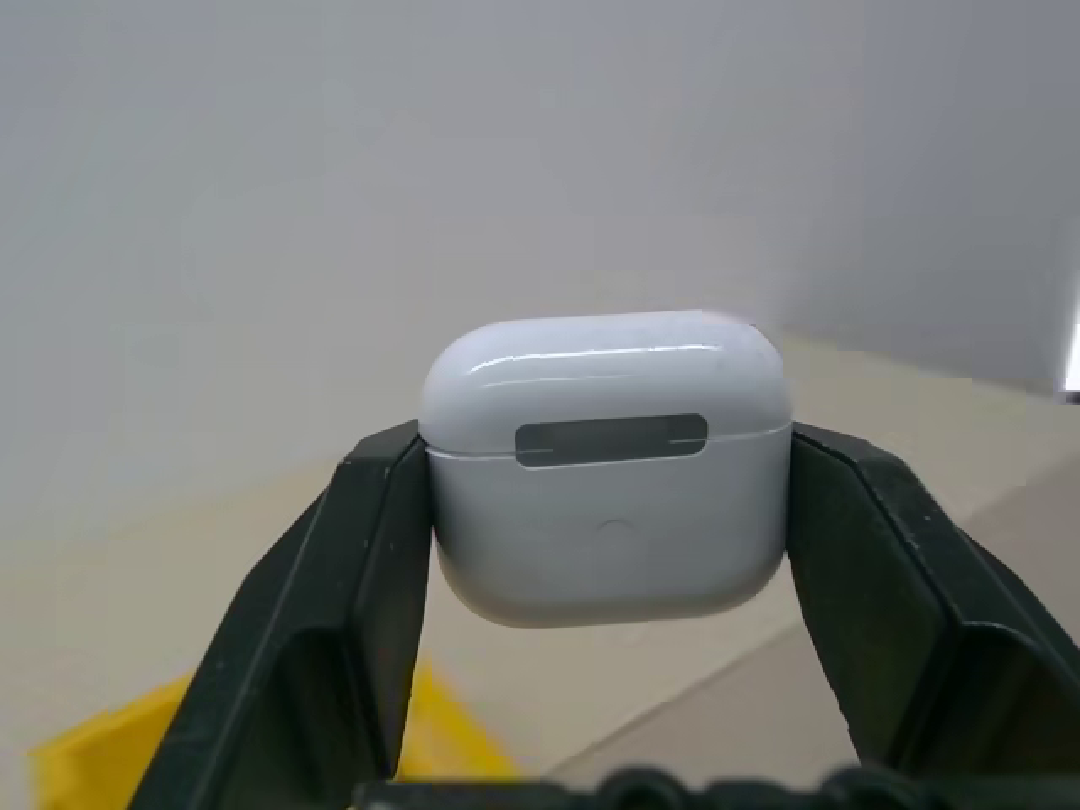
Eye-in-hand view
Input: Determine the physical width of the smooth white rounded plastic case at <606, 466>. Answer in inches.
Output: I'd say 1.8 inches.
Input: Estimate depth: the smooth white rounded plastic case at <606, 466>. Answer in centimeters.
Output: It's about 8.6 centimeters away.
